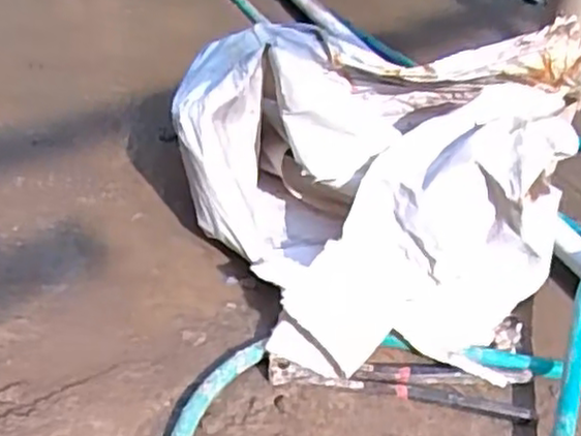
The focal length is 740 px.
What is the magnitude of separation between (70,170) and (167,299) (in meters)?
0.265

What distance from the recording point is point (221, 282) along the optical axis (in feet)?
2.720

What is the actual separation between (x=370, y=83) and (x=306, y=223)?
184mm

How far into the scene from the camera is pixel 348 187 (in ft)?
2.649

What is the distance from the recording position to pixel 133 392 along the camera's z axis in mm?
698

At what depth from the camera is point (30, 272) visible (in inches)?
32.46

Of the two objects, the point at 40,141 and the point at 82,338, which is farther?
the point at 40,141

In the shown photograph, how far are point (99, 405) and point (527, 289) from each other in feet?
1.437

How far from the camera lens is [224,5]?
148.5cm

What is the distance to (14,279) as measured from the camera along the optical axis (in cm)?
81.7

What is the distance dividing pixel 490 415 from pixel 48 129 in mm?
721

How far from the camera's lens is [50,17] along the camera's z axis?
4.434 feet

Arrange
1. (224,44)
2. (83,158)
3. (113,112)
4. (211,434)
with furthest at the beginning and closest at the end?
(113,112), (83,158), (224,44), (211,434)

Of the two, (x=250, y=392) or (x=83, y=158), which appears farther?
(x=83, y=158)

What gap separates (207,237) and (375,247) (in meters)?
0.230

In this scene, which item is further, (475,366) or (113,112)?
(113,112)

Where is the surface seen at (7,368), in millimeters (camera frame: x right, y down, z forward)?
(-275, 146, 726)

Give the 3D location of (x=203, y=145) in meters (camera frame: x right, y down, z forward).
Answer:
(-0.093, -0.078, 0.787)

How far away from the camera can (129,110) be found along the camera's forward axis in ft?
3.579

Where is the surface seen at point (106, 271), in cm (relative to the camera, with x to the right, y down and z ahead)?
(-20.1, 5.8, 81.5)

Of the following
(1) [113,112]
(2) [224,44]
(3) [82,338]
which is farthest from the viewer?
(1) [113,112]

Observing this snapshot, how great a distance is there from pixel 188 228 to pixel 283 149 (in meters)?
0.151

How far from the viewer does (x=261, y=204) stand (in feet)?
3.152
